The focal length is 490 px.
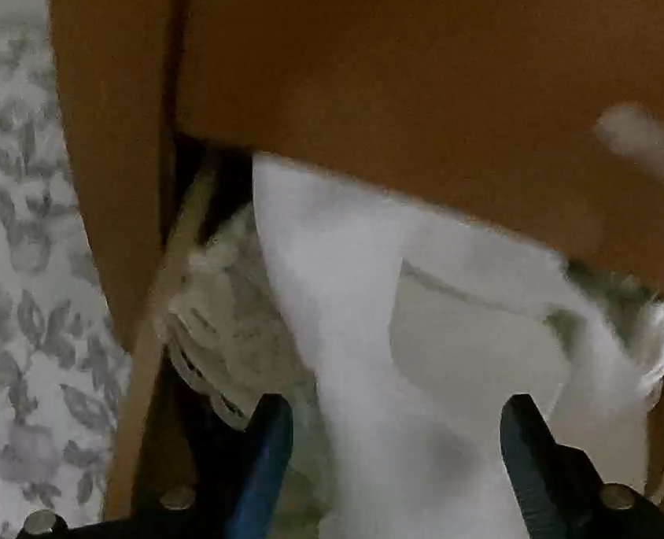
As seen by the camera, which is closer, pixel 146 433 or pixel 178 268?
pixel 146 433

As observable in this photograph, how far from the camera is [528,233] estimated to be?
196mm

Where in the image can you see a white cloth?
[427,450]

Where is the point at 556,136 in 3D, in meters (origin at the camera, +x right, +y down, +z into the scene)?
(0.076, -0.047, 0.149)

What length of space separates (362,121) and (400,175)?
0.097ft

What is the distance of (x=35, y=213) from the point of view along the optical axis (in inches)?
16.47

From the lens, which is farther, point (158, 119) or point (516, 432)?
point (158, 119)

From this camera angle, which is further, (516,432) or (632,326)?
(632,326)

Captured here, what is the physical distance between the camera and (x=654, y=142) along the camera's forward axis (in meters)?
0.14

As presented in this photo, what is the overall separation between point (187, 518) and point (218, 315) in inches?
3.96

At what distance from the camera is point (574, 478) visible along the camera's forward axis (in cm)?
8.0

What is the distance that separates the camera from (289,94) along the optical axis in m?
0.15

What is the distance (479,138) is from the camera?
6.22 inches

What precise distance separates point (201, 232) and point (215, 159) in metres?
0.04

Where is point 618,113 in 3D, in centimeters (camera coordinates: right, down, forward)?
(9.4, -5.3, 13.4)

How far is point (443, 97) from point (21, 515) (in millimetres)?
414

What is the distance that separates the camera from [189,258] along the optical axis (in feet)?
0.61

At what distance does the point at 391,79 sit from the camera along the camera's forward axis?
5.63 inches
